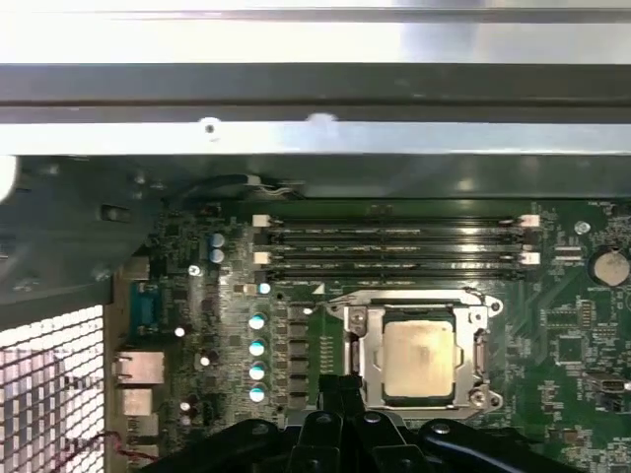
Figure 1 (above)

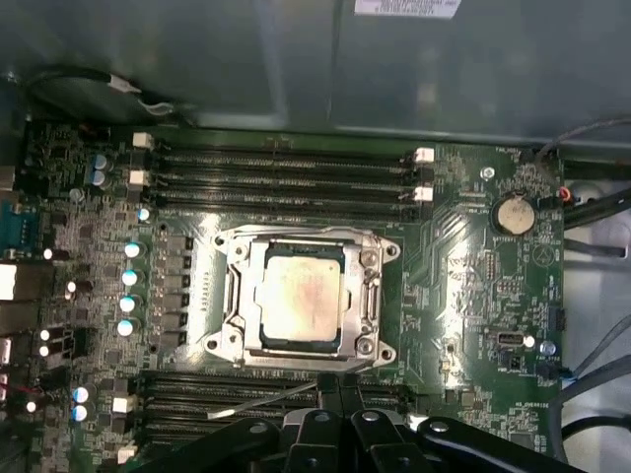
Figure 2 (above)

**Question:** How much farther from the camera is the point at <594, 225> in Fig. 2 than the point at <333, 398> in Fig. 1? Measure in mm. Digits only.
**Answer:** 99

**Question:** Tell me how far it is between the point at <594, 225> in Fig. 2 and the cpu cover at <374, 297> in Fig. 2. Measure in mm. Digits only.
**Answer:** 145

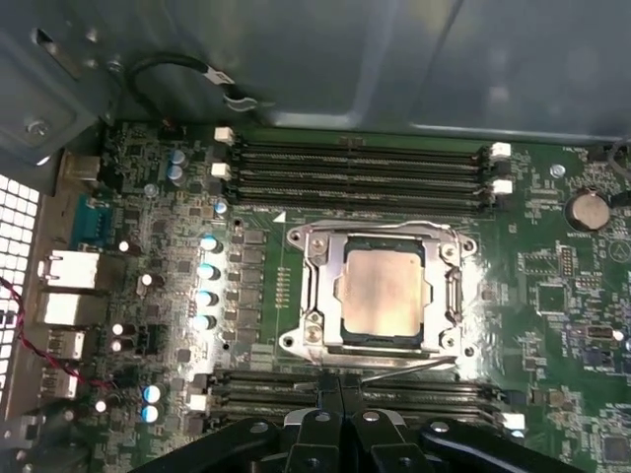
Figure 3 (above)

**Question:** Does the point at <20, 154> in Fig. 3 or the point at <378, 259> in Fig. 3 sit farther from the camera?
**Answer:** point at <378, 259> in Fig. 3

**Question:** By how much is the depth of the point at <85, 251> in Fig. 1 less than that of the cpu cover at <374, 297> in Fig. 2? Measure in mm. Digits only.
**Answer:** 66

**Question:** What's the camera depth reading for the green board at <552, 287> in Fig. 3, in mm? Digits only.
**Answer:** 209

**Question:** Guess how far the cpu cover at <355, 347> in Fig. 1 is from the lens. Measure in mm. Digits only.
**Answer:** 223

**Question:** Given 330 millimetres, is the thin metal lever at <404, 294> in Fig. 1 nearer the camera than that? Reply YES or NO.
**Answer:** YES

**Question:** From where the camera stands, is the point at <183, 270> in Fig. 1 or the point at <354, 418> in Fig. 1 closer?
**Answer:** point at <354, 418> in Fig. 1

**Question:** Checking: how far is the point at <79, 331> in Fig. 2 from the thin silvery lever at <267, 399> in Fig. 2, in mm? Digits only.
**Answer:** 107

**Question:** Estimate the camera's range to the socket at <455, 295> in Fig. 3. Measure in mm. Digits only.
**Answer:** 202

